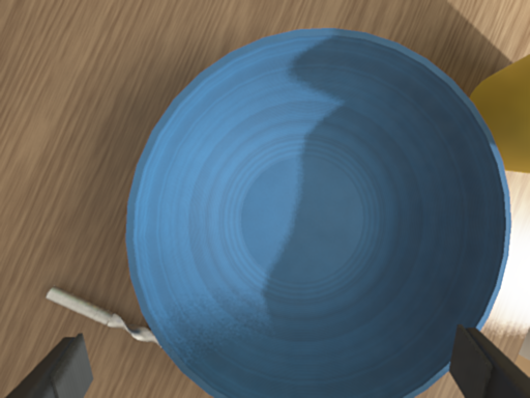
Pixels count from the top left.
1. How far forward along the gripper's axis does the bowl near (x=318, y=220) sit relative to the gripper's fingertips? [centimeters]
around 12.6cm
2. Which way is the spot at (x=477, y=94) from the hand, and how far along each of the hand's axes? [centimeters]
right by 13.0cm, up by 5.3cm, forward by 15.8cm
3. From the wrist camera, does the bowl near (x=318, y=220) show up left or right of the gripper?
right
